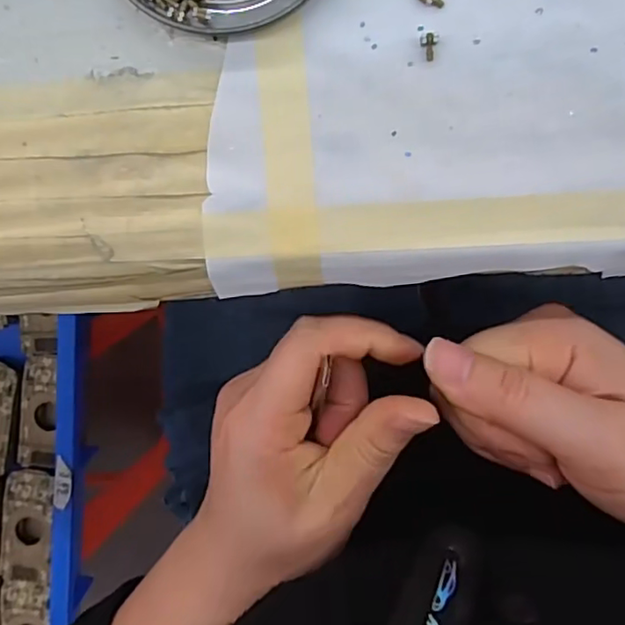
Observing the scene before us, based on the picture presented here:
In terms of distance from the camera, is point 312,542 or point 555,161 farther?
point 312,542

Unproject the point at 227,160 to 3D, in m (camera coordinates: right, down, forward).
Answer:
(-0.027, -0.048, 0.176)

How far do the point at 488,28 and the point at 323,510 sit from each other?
0.551 ft

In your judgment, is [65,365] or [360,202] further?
[65,365]

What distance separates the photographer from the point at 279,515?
21.7 centimetres

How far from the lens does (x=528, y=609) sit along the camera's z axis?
0.621 feet

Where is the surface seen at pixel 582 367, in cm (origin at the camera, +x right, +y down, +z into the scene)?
(8.8, 1.6, 19.9)

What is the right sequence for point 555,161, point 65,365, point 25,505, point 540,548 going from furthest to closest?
1. point 25,505
2. point 65,365
3. point 540,548
4. point 555,161

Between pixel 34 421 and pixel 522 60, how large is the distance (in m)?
0.49

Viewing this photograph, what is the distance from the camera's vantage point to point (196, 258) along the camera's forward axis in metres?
0.19

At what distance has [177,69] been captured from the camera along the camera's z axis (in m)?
0.17

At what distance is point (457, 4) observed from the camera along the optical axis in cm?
16.3

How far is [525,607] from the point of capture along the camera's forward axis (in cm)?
19.0

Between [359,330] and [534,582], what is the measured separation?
0.09 m

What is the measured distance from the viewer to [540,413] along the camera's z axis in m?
0.19

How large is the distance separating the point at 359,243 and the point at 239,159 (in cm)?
4.6

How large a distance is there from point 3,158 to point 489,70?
0.15 metres

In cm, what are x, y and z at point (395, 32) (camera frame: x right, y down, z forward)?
(2.5, -8.5, 16.7)

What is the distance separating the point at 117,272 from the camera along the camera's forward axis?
0.617 ft

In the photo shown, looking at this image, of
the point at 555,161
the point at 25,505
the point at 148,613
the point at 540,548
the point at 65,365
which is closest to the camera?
the point at 555,161

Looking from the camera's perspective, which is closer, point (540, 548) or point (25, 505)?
point (540, 548)

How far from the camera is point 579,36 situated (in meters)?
0.16
